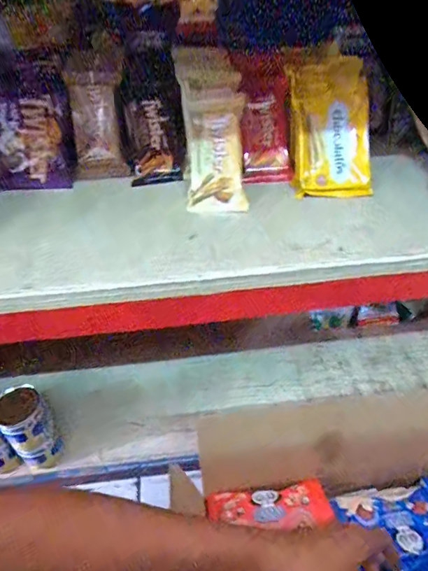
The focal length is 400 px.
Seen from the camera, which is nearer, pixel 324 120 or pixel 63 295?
pixel 63 295

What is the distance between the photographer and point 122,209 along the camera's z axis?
1.794ft

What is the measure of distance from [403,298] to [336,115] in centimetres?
52.4

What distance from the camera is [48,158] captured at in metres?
0.557

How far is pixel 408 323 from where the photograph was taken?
0.915 meters

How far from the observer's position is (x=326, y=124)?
20.29 inches

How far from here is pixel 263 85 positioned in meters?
0.552

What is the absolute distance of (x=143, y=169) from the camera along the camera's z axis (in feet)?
1.852

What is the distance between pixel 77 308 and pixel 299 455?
1.166ft

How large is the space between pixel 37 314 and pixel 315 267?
0.965ft

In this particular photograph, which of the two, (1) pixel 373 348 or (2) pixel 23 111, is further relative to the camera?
(1) pixel 373 348

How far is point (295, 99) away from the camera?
527 millimetres

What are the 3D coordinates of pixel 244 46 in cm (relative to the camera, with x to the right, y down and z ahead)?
(4.0, -31.5, 53.3)

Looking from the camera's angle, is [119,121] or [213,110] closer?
[213,110]

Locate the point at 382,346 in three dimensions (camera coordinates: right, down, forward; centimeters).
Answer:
(37.4, 13.4, 89.4)

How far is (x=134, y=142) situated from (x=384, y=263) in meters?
0.381

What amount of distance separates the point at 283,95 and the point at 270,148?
0.073 metres

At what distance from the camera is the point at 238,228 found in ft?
1.581

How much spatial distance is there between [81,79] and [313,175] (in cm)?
33.0

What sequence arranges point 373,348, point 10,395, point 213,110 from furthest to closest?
point 373,348
point 10,395
point 213,110

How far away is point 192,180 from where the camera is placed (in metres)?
0.516

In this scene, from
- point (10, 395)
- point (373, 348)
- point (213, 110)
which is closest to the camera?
point (213, 110)

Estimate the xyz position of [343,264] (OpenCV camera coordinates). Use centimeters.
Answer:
(13.8, -2.3, 42.9)
